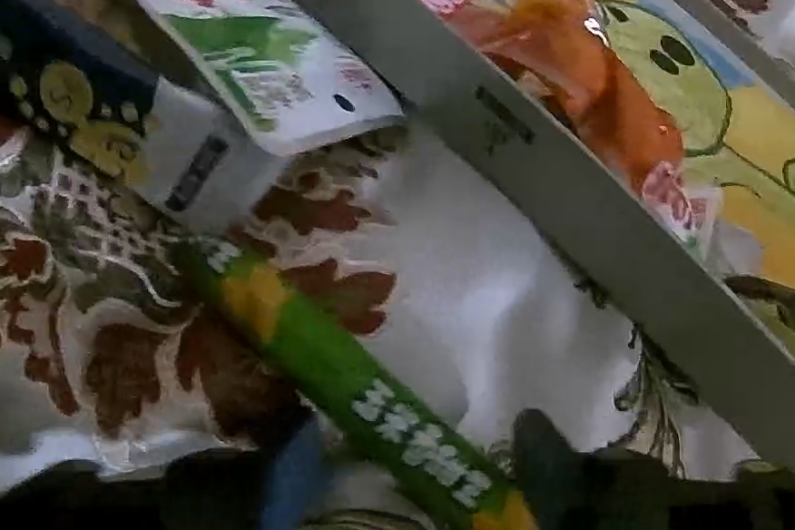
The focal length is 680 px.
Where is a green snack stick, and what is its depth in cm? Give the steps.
Pixel: (439, 472)
Endpoints: (352, 443), (405, 385)
Size in the image = √((405 − 352)² + (443 − 385)²) = 79 px
Actual size ≈ 1.8 cm
Distance from the camera = focal length × actual size ÷ size in the image = 680 × 1.8 ÷ 79 = 15.5 cm
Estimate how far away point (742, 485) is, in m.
0.082
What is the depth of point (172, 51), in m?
0.158
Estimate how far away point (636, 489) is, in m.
0.084
